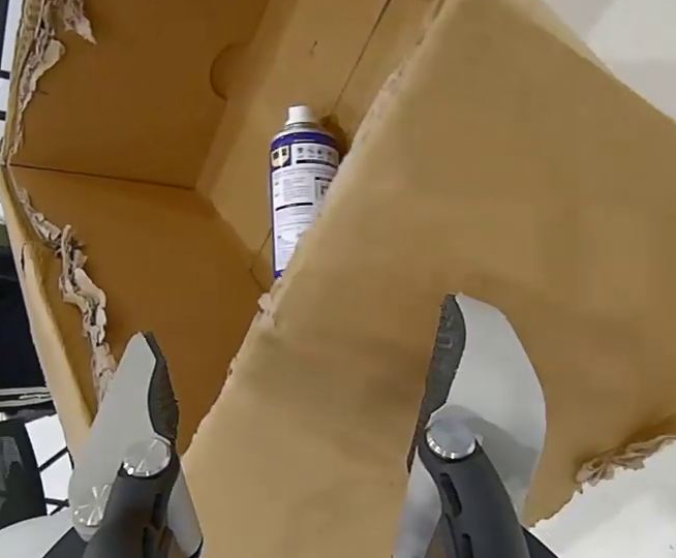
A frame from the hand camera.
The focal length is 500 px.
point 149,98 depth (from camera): 0.387 m.
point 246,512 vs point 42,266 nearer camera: Point 246,512.
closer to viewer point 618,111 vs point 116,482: Point 116,482.
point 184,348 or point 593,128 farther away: Point 184,348.
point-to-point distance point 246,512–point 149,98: 0.334 m.
